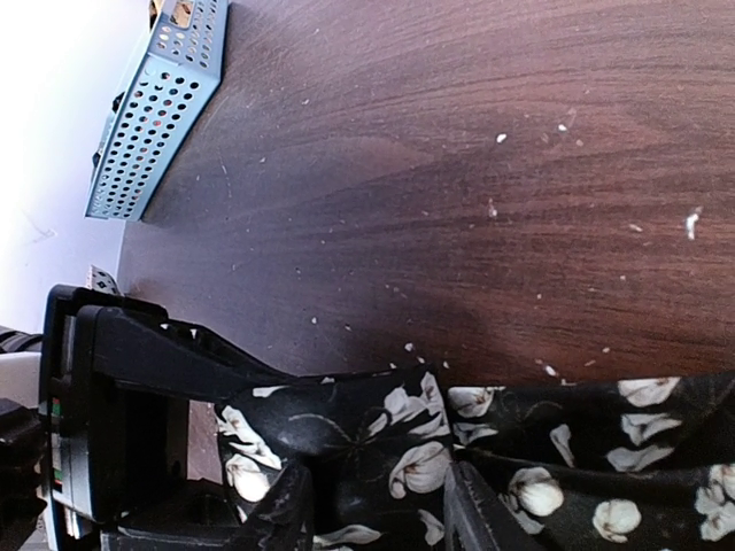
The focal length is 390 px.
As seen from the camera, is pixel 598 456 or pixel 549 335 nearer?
pixel 598 456

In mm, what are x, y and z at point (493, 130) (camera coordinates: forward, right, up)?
(122, 41, 48)

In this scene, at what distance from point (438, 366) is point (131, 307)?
4.68 inches

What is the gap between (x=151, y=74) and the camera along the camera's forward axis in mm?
279

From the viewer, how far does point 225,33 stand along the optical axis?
1.179 ft

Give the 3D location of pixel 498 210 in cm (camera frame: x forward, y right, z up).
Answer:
(11.7, 4.0, 2.0)

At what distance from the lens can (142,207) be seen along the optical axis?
447 millimetres

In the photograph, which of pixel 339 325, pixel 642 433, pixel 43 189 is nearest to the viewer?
pixel 642 433

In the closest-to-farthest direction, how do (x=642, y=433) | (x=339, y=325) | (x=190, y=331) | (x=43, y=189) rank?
(x=642, y=433), (x=190, y=331), (x=339, y=325), (x=43, y=189)

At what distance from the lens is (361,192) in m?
0.163

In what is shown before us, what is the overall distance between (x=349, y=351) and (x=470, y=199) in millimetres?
76

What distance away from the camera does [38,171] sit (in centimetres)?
48.4

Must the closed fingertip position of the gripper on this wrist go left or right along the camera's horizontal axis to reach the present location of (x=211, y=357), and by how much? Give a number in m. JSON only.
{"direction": "left", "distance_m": 0.048}

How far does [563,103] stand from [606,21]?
0.036 m

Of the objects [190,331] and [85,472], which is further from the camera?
[190,331]

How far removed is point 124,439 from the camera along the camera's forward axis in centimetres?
10.4

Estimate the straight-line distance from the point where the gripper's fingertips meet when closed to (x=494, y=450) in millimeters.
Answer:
33

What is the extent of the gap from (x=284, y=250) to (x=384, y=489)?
0.139 meters

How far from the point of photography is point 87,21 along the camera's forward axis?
491 mm

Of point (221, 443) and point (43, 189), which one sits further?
point (43, 189)

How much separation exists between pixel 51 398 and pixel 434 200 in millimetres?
149

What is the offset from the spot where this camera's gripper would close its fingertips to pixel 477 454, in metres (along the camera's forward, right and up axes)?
(0.008, 0.028, 0.003)

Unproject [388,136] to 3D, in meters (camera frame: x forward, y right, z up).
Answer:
(0.157, 0.007, 0.057)

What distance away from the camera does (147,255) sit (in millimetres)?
414

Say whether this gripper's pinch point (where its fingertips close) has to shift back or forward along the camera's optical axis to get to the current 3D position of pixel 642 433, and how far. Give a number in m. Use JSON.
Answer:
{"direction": "back", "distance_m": 0.021}

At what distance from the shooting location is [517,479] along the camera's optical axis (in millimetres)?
90

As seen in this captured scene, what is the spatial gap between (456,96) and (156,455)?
18.0 centimetres
